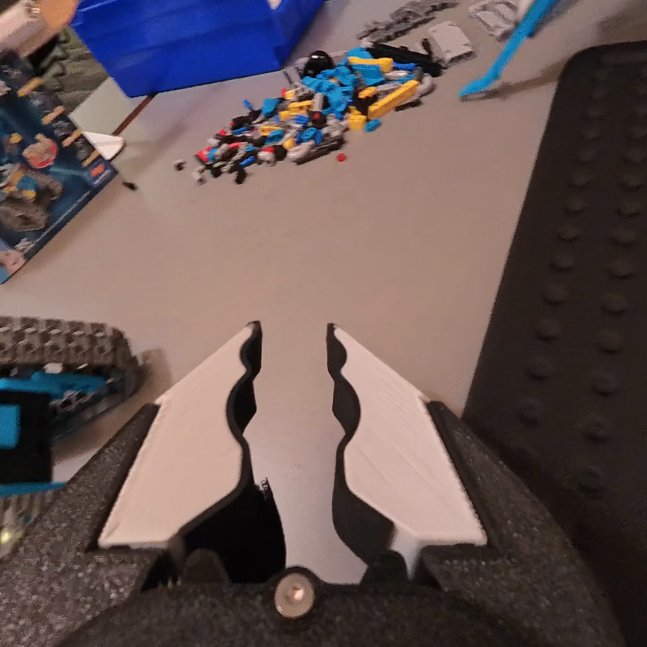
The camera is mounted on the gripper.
the bare grey table at pixel [289, 250] distance from viewpoint (mm): 286
lens-to-part-built tracked model at pixel [25, 379] distance (mm): 196
point [545, 182] camera range (mm): 240
the blue bin at pixel [205, 14] range from camera (mm): 438
Euclidean distance point [441, 393] to the blue bin at pixel [205, 14] (mm): 493
distance from camera to point [220, 438] (mm): 78
point [441, 393] depth (from camera) (mm): 193
point [455, 281] depth from viewpoint (mm): 233
